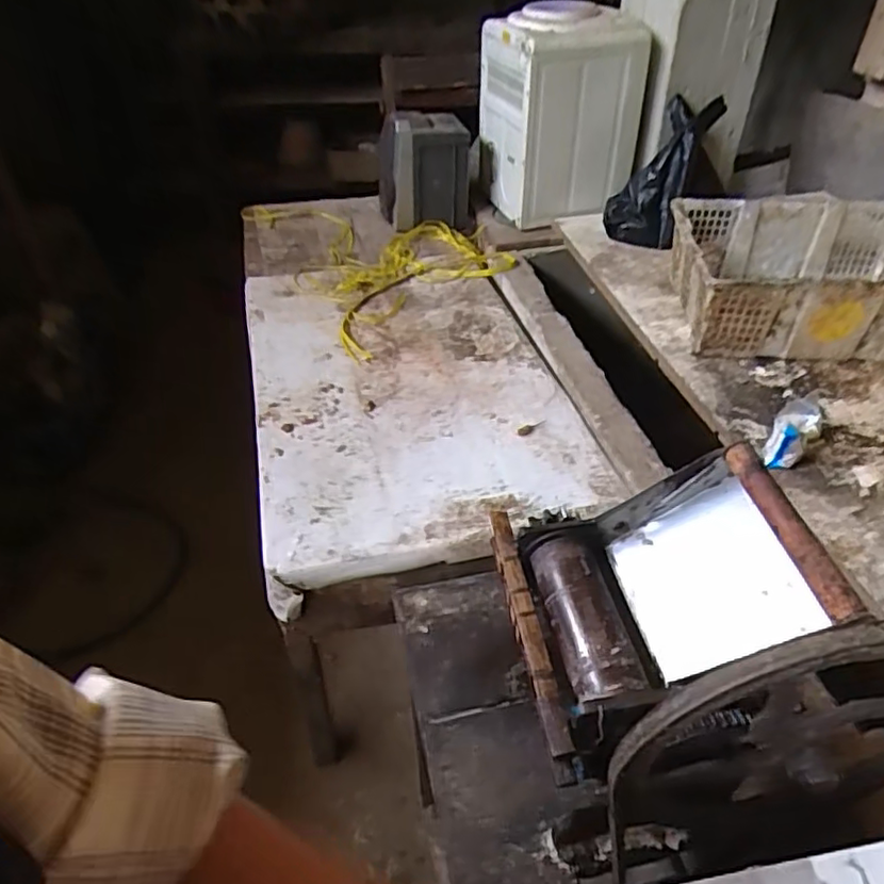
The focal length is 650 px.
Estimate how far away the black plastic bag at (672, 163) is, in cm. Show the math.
Edges: (722, 97), (629, 245)
True size ≈ 39.7 cm
Size in pixels = √((722 - 629)² + (245 - 97)²) = 175 px
Depth = focal length × true size / size in pixels = 650 × 39.7 / 175 = 147.5 cm
